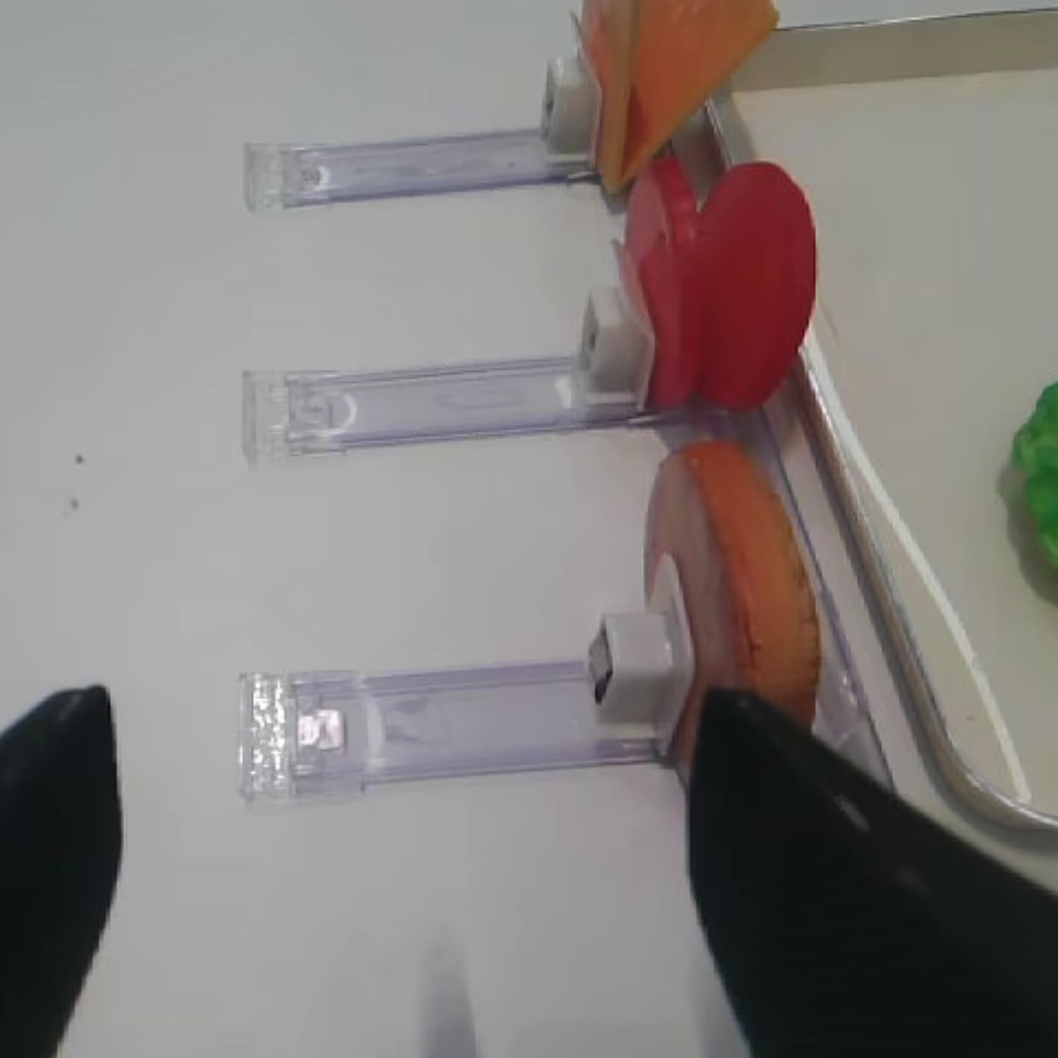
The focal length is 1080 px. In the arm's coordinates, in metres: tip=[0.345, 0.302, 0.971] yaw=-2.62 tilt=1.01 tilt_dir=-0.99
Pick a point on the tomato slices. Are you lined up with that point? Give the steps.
Tomato slices: pixel (728, 285)
Where the gripper would land if it went straight down: (465, 1039)
Offset right in the picture ≈ 0.095 m
Offset up in the picture ≈ 0.201 m
Picture right, in the arm's axes = (cos(yaw), sin(yaw)) = (cos(-2.62), sin(-2.62)) = (-0.867, -0.498)
Picture up, in the arm's axes = (-sin(yaw), cos(yaw)) = (0.498, -0.867)
Move = offset right × picture right + offset up × picture up = 0.095 × (-0.867, -0.498) + 0.201 × (0.498, -0.867) = (0.018, -0.222) m
Goal = tip + move = (0.345, 0.302) + (0.018, -0.222) = (0.363, 0.080) m
Distance to move = √(0.018² + (-0.222)²) = 0.223 m
Lined up (within 0.02 m)? 0.223 ≥ 0.02, so no
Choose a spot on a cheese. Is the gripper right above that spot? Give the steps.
Cheese: pixel (668, 54)
Where the gripper would land if it went straight down: (465, 1039)
Offset right in the picture ≈ 0.097 m
Offset up in the picture ≈ 0.331 m
Picture right, in the arm's axes = (cos(yaw), sin(yaw)) = (cos(-2.62), sin(-2.62)) = (-0.867, -0.498)
Picture up, in the arm's axes = (-sin(yaw), cos(yaw)) = (0.498, -0.867)
Move = offset right × picture right + offset up × picture up = 0.097 × (-0.867, -0.498) + 0.331 × (0.498, -0.867) = (0.081, -0.335) m
Goal = tip + move = (0.345, 0.302) + (0.081, -0.335) = (0.426, -0.033) m
Distance to move = √(0.081² + (-0.335)²) = 0.345 m
Lined up (within 0.02 m)? 0.345 ≥ 0.02, so no
